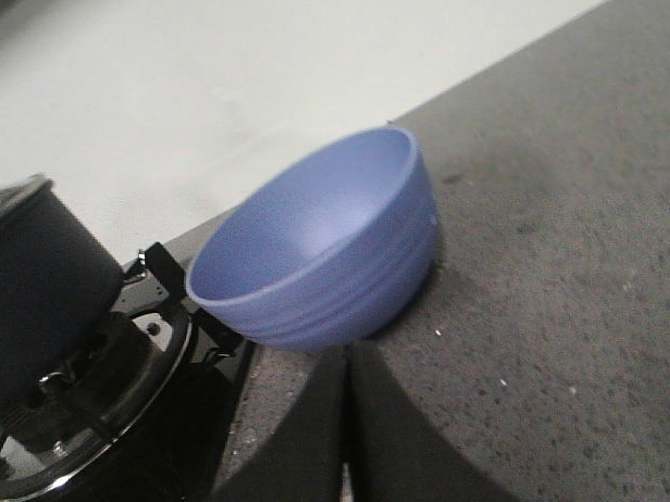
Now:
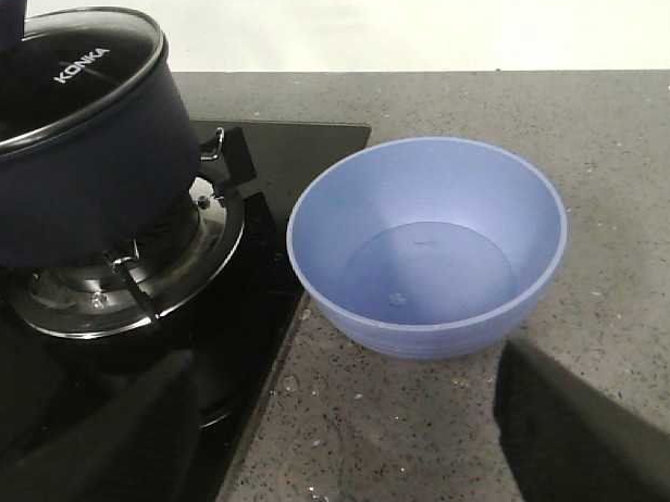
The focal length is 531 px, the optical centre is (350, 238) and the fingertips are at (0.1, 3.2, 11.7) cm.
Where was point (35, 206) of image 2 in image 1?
out of view
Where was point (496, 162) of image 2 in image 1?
[360, 144]
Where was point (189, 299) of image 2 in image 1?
[146, 409]
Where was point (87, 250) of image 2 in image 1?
[12, 383]
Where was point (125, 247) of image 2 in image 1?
[54, 368]
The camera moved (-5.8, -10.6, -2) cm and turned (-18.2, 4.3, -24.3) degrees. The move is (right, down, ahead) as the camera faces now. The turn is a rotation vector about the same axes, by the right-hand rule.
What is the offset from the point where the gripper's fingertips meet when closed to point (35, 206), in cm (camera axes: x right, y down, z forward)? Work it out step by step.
In image 1: out of view, so can't triangulate
Depth by eye ~ 27.9 cm
Right of the camera ~ -16.3 cm
Down from the camera ~ -1.6 cm
Offset = (right, down, depth) - fingertips = (-16.3, -1.6, 27.9) - (0.1, 3.2, 11.7) = (-16.4, -4.8, 16.2) cm
Would the fingertips close on that exact spot? no
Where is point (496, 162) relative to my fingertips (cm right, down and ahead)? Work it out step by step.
In image 1: (360, 144)
Lens distortion: small
Corrected for the turn = (360, 144) rotated by (18.2, -4.3, 24.3) degrees = (400, -36)
Shift in y = -36 - 162 = -198 px
Pixels from centre = -36 - 238 = -274 px
Depth = (focal length * move down - pixels from centre * move ahead) / shift = (531 * (-10.6) - (-274) * (-2)) / (-198) = (-5628.6 - 548) / (-198) = -6176.6 / (-198) = 31.2 cm
Right of the camera = (x - centre x) * depth / focal length = (496 - 350) * 31.2 / 531 = 8.6 cm
Down from the camera = (y - centre y) * depth / focal length = (162 - 238) * 31.2 / 531 = -4.5 cm
Offset = (right, down, depth) - fingertips = (8.6, -4.5, 31.2) - (0.1, 3.2, 11.7) = (8.5, -7.7, 19.5) cm
Would the fingertips close on that exact spot? no
